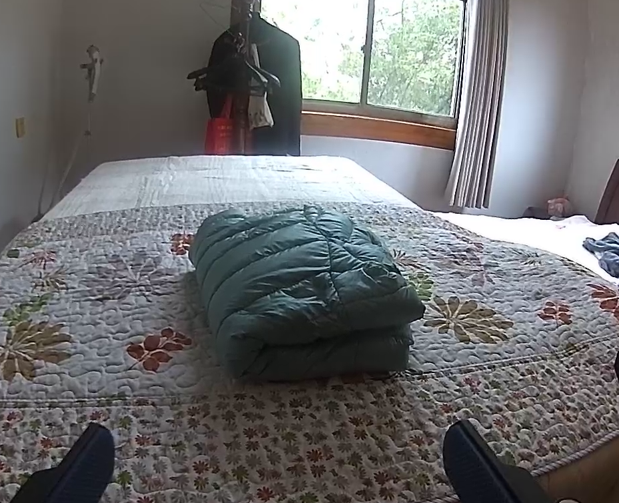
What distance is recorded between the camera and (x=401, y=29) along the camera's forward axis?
7.634 ft

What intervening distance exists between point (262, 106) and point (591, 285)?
5.515ft

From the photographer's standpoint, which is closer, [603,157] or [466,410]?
[466,410]

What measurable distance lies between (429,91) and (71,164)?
2.242 m

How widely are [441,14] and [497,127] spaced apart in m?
0.841

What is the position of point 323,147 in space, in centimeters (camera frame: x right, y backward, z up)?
(8.9, -241.5, 62.6)

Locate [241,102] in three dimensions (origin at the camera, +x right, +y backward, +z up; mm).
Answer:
(-331, -1978, 768)

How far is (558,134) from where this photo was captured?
2696 mm

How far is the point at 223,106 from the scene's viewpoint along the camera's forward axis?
2009mm

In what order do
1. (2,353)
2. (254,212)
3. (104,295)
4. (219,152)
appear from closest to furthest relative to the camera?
1. (2,353)
2. (104,295)
3. (254,212)
4. (219,152)

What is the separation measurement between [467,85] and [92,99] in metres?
2.172

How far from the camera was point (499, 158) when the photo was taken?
2.652 meters

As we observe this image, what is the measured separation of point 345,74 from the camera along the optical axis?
2.376 meters

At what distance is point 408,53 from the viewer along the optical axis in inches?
94.65

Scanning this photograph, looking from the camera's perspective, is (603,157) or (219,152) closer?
(219,152)

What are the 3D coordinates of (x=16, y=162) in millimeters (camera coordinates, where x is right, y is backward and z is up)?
(-1262, -1437, 438)

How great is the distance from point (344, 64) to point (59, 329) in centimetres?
234.0

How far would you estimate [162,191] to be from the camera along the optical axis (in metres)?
1.055

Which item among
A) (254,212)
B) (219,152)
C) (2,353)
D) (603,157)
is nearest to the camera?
(2,353)

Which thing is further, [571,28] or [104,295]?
[571,28]

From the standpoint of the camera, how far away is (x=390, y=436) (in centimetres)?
34.9

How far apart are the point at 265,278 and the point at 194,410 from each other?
0.153 metres

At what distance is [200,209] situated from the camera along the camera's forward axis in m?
0.916
